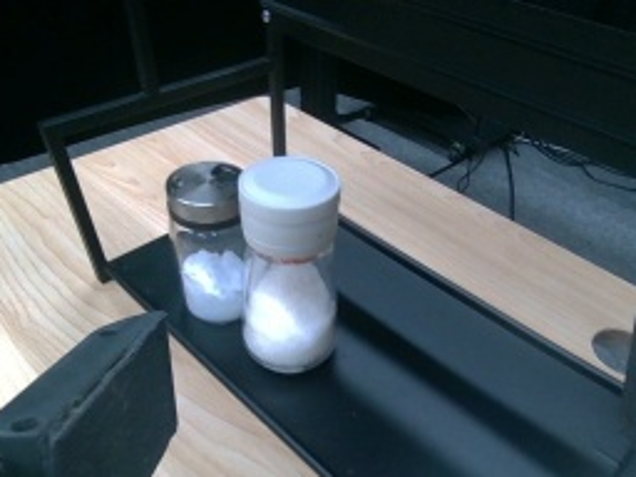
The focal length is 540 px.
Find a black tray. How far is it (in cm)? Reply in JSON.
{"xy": [445, 403], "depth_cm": 35.9}
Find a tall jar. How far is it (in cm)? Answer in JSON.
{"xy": [289, 185], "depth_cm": 29.1}
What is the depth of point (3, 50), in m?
1.219
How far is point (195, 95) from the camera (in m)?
0.413
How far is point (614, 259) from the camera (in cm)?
160.5
